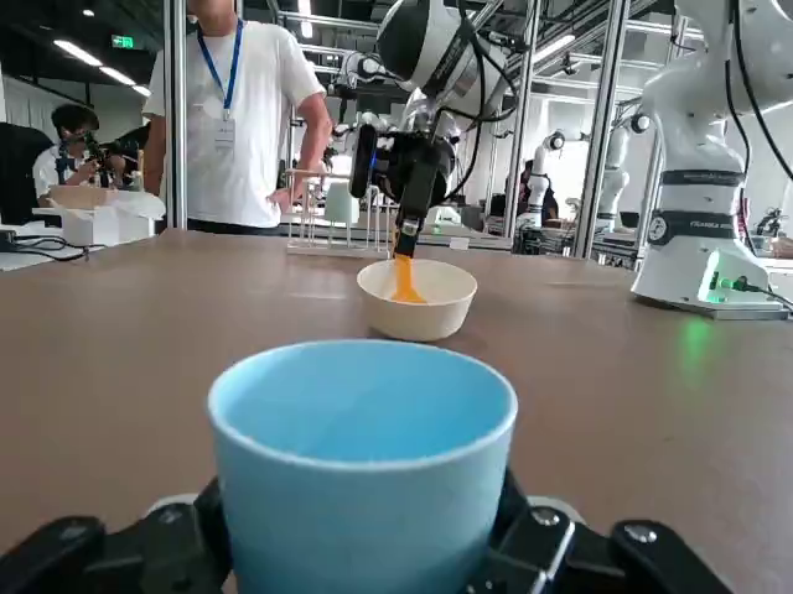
[request] The blue cup: how far above or below the gripper axis, as the wrist camera sees it? (in metres)
[reply] 0.006 meters up in the tool frame.
[request] teleop check: sideways distance from claw to the blue cup? (in metres)
[reply] About 0.003 meters left, I think.
